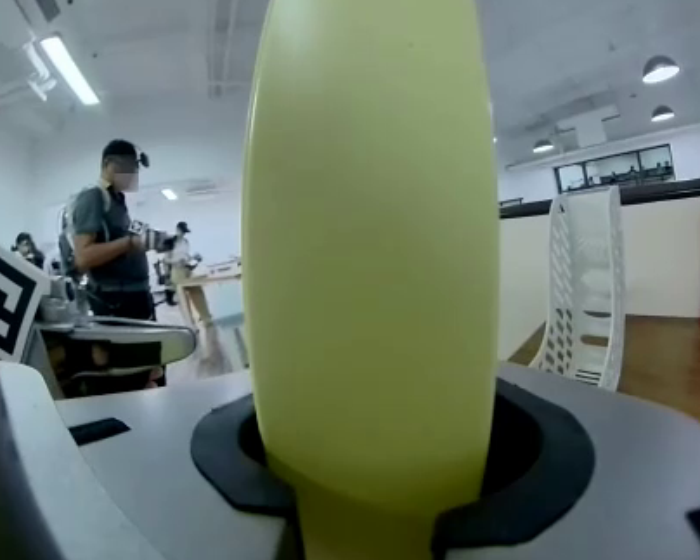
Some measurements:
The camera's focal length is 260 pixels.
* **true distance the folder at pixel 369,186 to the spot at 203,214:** 5.77 metres
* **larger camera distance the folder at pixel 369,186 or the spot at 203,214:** the spot at 203,214
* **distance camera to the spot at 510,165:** 5.15 metres
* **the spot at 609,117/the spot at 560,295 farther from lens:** the spot at 609,117
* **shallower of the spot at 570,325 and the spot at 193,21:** the spot at 570,325
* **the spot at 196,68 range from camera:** 2.38 metres
